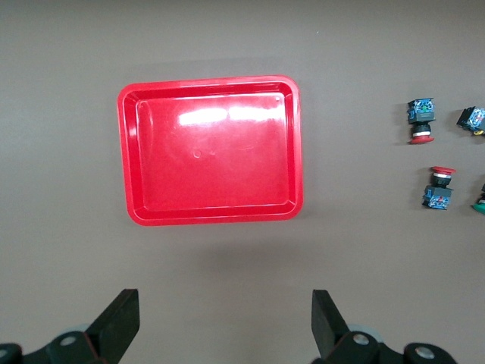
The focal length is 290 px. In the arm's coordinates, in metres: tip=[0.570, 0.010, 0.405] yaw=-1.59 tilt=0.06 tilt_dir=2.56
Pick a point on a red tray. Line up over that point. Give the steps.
Red tray: pixel (211, 147)
Going straight down, the gripper lands at: (246, 187)
Offset right in the image ~ -0.067 m
Offset up in the image ~ 0.079 m
Image right, in the arm's axes = (cos(yaw), sin(yaw)) = (cos(-1.59), sin(-1.59)) = (-0.019, -1.000)
Image up, in the arm's axes = (-sin(yaw), cos(yaw)) = (1.000, -0.019)
Move = offset right * image right + offset up * image up = -0.067 * (-0.019, -1.000) + 0.079 * (1.000, -0.019) = (0.080, 0.065) m
Goal = tip + move = (0.570, 0.010) + (0.080, 0.065) = (0.650, 0.075) m
Distance to move = sqrt(0.080**2 + 0.065**2) = 0.103 m
Lined up already (within 0.02 m)? 0.103 >= 0.02, so no
